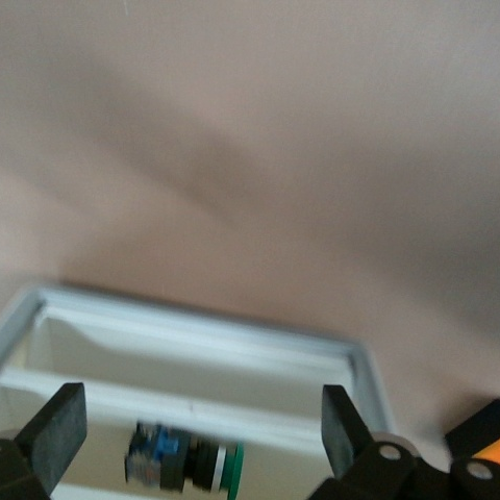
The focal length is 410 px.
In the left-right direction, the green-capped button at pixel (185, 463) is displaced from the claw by 19 mm left.
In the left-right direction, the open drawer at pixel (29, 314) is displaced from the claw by 143 mm left.
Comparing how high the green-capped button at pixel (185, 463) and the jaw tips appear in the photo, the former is lower.
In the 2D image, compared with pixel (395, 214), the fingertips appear lower.
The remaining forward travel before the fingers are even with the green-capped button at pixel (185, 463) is 99 mm.
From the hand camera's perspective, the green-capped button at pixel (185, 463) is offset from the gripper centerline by 87 mm down.
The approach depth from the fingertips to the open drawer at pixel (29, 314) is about 144 mm.
